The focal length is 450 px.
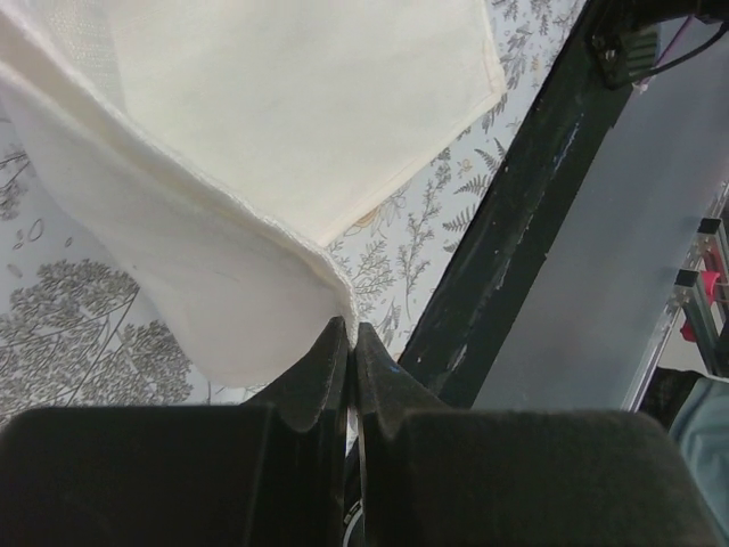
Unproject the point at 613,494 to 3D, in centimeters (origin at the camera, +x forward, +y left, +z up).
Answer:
(3.0, -1.8, -1.5)

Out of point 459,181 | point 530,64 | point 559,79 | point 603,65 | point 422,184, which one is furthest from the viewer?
point 603,65

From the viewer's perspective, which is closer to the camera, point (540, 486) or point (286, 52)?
point (540, 486)

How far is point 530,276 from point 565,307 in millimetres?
96

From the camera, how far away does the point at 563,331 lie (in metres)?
0.54

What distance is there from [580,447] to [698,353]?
1151 millimetres

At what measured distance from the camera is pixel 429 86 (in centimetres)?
33.6

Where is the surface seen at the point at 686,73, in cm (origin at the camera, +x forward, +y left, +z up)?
(61.5, -46.1, 28.4)

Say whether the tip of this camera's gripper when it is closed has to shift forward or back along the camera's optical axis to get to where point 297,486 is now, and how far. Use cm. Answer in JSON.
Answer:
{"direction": "back", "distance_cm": 10.0}

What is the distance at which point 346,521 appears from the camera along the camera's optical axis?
0.11 m

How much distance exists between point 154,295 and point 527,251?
36.2 cm

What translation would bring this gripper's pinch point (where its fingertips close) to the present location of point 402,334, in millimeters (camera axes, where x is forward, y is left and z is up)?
(220, -40, -29)

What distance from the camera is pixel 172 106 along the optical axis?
0.766 ft

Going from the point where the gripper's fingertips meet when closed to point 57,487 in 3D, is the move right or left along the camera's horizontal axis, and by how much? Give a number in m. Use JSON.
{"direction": "left", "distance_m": 0.019}

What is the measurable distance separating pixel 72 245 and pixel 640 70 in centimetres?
59.7

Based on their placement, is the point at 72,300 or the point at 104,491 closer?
the point at 104,491

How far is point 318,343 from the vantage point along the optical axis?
118 millimetres

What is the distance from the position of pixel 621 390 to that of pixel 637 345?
0.07 meters

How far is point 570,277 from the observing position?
520 millimetres

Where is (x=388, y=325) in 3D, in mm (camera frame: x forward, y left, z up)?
(358, -27, -38)

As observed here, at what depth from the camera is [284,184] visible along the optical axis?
28.0 centimetres

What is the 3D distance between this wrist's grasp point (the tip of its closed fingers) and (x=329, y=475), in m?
0.09

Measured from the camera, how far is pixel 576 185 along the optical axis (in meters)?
0.49

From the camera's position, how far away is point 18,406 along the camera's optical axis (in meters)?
0.22

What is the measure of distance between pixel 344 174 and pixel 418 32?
0.394 feet

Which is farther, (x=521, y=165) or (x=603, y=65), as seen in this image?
(x=603, y=65)

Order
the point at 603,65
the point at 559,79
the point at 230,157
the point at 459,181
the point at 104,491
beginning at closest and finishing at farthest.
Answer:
1. the point at 104,491
2. the point at 230,157
3. the point at 459,181
4. the point at 559,79
5. the point at 603,65
